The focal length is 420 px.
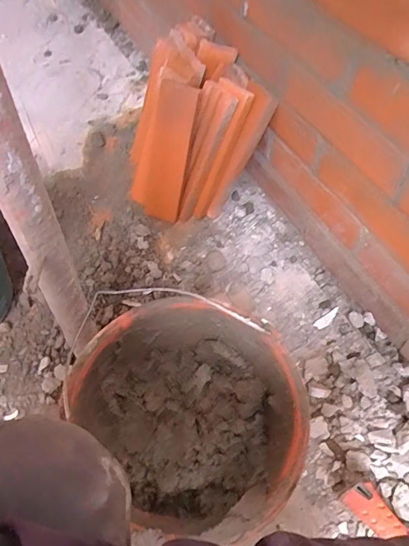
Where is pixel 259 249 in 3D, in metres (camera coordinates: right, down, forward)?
(0.095, -0.040, 0.729)

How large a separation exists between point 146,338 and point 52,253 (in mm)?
145

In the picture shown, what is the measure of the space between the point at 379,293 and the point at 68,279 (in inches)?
16.74

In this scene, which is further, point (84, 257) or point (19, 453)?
point (84, 257)

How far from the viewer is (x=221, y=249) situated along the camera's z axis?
733 mm

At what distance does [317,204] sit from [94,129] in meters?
0.543

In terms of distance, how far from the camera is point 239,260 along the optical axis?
0.714 metres

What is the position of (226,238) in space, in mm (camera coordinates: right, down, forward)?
(40, -60, 745)

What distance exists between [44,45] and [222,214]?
0.929 meters

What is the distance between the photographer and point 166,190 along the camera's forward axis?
0.747 m

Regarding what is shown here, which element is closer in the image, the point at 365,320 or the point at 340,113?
the point at 340,113

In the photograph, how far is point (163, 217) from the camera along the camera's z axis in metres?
0.775

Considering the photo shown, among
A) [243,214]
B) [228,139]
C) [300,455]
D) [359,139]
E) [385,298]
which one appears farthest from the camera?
[243,214]

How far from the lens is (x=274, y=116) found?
66.6cm

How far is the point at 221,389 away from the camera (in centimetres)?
48.2

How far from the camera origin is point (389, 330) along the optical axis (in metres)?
0.615

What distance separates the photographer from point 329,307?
25.95 inches

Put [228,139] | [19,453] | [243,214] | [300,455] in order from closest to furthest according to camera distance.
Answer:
[19,453] → [300,455] → [228,139] → [243,214]

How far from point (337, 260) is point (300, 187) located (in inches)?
5.33

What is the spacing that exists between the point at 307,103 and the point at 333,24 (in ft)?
0.413

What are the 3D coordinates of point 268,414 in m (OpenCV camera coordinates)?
(0.071, 0.156, 0.465)

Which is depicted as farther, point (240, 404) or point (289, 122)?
point (289, 122)

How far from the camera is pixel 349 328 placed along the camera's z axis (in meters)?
0.634
